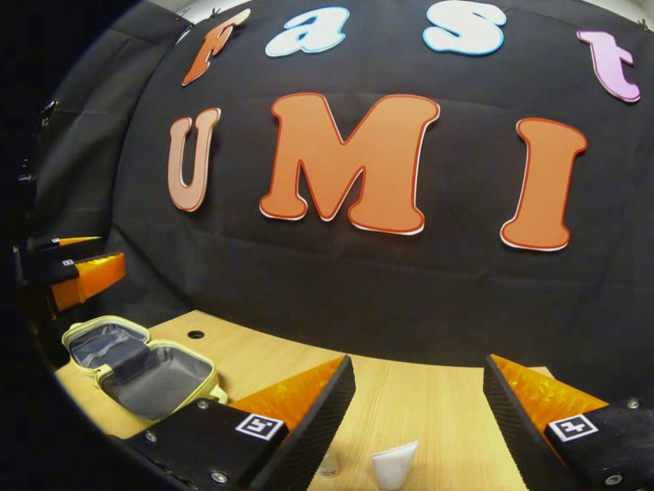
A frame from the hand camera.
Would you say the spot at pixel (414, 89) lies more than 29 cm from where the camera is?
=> Yep
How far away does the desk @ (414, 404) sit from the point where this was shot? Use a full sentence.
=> From the viewpoint of this photo, the desk @ (414, 404) is 49.2 cm away.
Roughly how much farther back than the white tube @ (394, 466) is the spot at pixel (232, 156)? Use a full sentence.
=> The front-to-back separation from the white tube @ (394, 466) back to the spot at pixel (232, 156) is 44.4 cm.
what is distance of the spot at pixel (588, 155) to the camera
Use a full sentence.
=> Along the camera's viewing axis, the spot at pixel (588, 155) is 38.3 cm out.
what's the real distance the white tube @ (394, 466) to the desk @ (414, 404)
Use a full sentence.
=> Going straight from the white tube @ (394, 466) to the desk @ (414, 404) covers 30.9 cm.
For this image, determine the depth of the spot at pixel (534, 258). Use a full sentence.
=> The scene depth at the spot at pixel (534, 258) is 47.3 cm.
